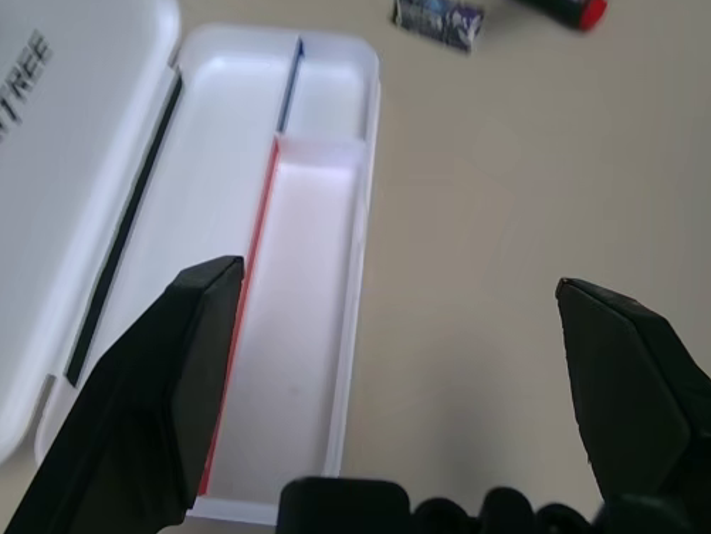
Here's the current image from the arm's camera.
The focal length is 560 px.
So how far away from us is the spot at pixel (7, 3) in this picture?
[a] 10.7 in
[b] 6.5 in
[b]

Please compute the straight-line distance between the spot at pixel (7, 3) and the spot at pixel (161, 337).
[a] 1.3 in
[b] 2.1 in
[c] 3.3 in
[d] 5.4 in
[d]

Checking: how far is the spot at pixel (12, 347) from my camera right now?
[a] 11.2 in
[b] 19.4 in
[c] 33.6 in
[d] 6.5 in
[d]

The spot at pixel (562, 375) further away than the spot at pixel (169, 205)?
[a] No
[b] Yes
[a]

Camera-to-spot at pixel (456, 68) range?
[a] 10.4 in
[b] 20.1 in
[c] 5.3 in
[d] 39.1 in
[a]

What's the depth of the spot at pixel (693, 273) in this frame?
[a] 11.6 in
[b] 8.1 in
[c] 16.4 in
[b]

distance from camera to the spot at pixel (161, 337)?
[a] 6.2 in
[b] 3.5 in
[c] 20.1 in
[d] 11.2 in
[b]

